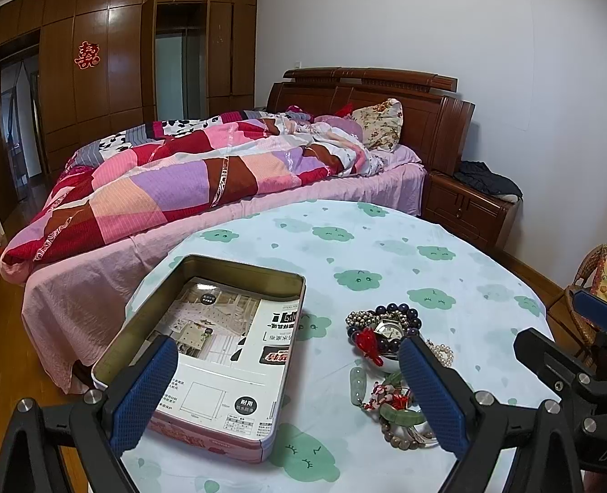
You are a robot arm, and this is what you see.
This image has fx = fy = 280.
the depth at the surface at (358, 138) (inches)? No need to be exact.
about 61 in

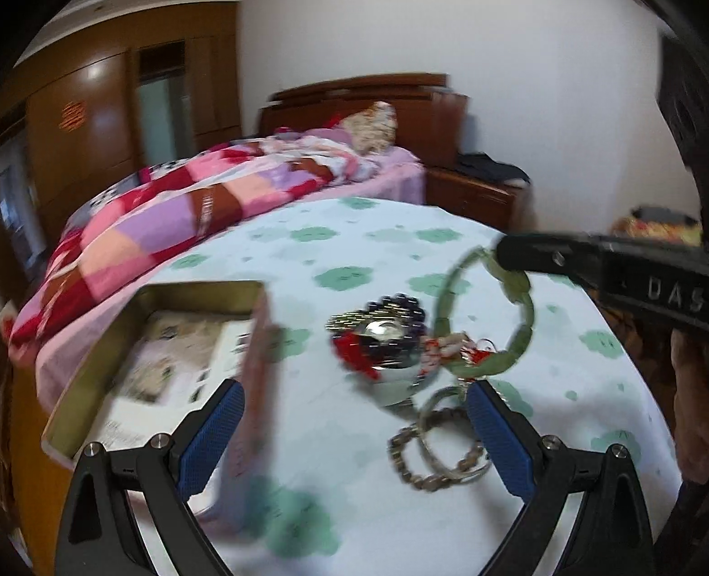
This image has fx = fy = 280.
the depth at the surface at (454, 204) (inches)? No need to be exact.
about 55 in

